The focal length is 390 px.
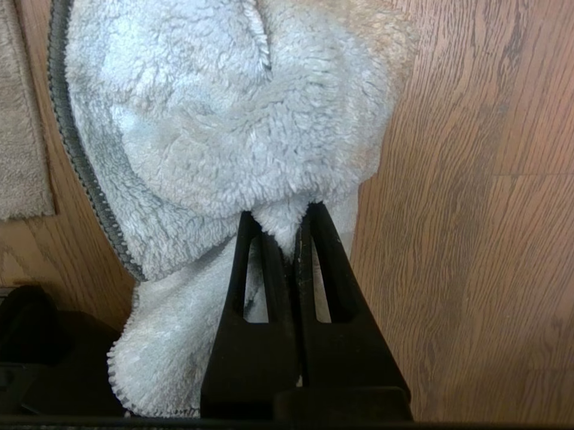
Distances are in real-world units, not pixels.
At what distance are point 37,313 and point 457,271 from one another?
553 millimetres

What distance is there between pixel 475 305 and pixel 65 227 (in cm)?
56.4

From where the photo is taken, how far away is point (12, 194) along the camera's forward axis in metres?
0.415

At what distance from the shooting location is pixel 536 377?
2.064ft

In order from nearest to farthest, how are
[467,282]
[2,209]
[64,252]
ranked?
[2,209] → [64,252] → [467,282]

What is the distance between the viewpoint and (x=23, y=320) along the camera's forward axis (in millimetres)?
435

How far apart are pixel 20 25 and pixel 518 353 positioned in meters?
0.779

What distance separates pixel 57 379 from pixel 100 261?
0.183 metres

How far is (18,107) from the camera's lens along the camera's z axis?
1.272 feet

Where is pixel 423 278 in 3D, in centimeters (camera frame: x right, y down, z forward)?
(18.1, 8.4, 53.6)

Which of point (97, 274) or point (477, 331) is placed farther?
point (477, 331)

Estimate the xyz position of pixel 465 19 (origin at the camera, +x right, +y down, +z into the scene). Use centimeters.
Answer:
(18.2, -20.2, 41.0)

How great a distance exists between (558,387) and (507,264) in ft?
0.862

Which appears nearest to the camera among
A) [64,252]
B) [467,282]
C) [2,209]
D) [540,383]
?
[2,209]

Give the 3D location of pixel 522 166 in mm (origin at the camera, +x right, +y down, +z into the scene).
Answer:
(279, -59, 484)

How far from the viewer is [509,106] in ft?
1.484

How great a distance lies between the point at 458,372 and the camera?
0.613 metres

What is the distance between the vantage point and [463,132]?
45.9 centimetres

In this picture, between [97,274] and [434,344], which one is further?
[434,344]

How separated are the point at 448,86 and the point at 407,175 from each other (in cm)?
10.6

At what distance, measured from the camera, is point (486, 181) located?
48.7 cm

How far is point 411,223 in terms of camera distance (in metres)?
0.500

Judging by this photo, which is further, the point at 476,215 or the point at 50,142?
the point at 476,215
